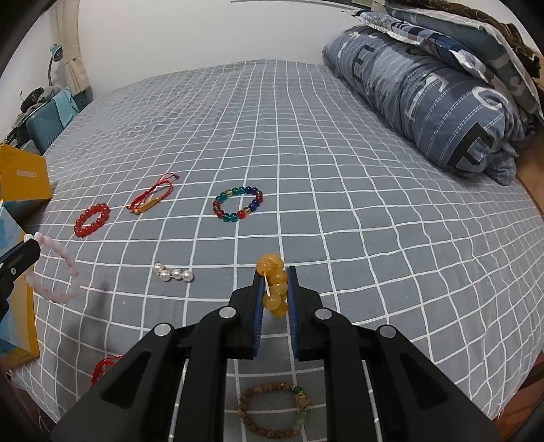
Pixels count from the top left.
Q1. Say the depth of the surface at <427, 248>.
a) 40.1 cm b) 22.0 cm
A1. b

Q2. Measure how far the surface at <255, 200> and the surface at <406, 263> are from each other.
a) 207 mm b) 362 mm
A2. a

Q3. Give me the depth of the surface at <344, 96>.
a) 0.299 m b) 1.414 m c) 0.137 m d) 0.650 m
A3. d

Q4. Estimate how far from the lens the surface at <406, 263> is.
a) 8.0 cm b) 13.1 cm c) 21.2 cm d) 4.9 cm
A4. c

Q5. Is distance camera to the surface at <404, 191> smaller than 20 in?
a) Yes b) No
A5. a

